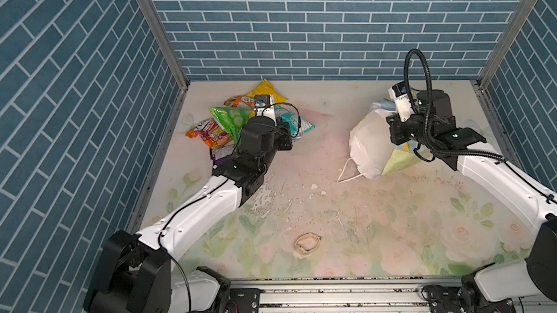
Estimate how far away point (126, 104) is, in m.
0.92
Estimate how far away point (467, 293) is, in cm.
66.3
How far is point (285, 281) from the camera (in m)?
0.81
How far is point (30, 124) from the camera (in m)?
0.62
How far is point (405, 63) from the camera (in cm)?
69.2
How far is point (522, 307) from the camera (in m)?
0.70
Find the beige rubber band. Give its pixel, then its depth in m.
(297, 247), 0.826 m
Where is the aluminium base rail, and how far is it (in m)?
(287, 301), 0.768 m
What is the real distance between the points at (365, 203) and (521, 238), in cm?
42.8
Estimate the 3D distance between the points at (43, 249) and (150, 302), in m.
0.41
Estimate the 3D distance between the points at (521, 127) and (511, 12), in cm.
38.7
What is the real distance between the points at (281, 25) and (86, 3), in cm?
54.2
